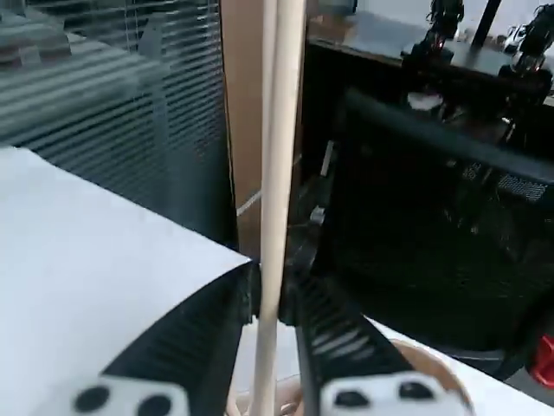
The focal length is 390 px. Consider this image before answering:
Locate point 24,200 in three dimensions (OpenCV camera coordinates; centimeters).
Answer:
(-34.8, -1.0, 52.3)

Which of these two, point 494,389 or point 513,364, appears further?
point 513,364

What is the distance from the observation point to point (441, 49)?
108.1 cm

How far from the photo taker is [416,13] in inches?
72.12

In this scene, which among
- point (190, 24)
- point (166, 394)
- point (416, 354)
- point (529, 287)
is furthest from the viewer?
point (190, 24)

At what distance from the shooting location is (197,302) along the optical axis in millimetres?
108

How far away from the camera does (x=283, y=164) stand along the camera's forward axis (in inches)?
4.60

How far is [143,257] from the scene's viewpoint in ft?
1.548

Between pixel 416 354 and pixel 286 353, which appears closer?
pixel 416 354

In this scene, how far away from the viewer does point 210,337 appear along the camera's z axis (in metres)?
0.095

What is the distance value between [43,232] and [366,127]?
1.425 ft

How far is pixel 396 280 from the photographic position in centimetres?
74.6

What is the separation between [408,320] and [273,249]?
74.5 cm

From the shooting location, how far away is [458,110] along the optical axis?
3.843ft

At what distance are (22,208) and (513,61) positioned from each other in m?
1.224

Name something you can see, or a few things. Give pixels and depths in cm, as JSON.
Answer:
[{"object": "paper cup", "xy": [436, 370], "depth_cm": 21.8}, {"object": "wooden chopstick", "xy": [279, 157], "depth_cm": 11.6}]

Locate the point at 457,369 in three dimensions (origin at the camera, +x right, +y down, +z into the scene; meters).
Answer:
(0.182, 0.170, 0.414)

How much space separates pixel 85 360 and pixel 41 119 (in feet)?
1.756
